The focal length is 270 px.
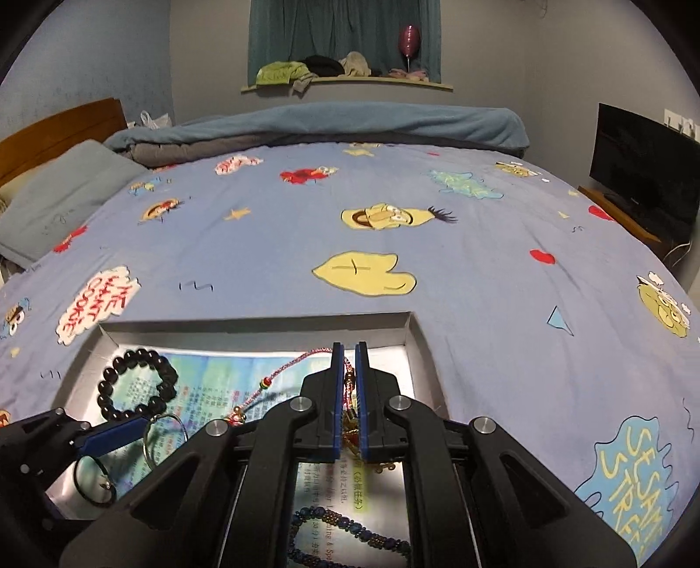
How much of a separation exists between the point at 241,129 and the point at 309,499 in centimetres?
105.4

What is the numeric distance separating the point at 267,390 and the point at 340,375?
9.4cm

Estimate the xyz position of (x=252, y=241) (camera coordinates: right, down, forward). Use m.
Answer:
(-0.123, -0.059, 0.336)

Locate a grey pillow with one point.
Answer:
(57, 196)

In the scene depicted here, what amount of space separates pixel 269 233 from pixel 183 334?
0.198 m

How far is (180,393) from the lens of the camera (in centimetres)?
16.5

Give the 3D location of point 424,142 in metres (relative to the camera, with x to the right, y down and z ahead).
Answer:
(0.274, -0.506, 0.823)

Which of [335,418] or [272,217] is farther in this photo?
[272,217]

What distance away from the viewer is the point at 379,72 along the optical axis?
182.7 centimetres

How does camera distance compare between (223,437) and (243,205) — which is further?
(243,205)

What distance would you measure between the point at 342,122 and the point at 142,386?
0.956 meters

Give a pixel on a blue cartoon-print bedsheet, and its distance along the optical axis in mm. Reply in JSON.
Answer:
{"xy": [393, 209], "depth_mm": 387}

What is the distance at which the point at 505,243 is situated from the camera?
30.3 centimetres

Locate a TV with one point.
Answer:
(647, 174)

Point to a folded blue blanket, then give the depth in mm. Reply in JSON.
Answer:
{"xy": [328, 127], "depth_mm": 836}

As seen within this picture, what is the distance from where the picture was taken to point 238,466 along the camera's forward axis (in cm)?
6.2

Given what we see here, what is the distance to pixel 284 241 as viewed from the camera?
329 millimetres

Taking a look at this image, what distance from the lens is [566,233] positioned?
0.324 meters

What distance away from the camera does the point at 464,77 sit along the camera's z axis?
146.4 centimetres

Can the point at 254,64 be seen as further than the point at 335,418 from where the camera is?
Yes

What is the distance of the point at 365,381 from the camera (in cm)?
9.5
